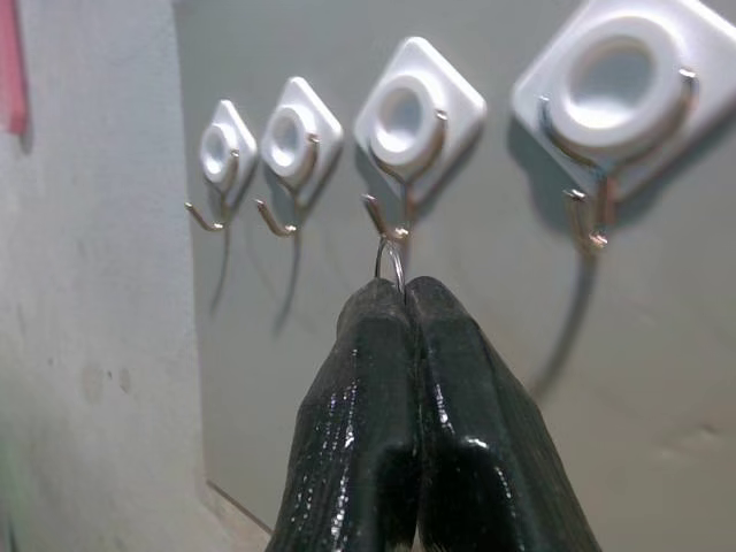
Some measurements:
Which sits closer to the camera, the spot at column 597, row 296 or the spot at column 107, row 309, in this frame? The spot at column 597, row 296.
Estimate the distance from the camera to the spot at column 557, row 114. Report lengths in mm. 111mm.
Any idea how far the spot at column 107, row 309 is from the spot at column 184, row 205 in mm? 181mm.
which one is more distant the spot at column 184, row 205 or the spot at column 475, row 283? The spot at column 184, row 205.
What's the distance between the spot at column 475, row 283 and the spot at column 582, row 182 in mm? 40mm.
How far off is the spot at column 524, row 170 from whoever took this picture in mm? 122mm.
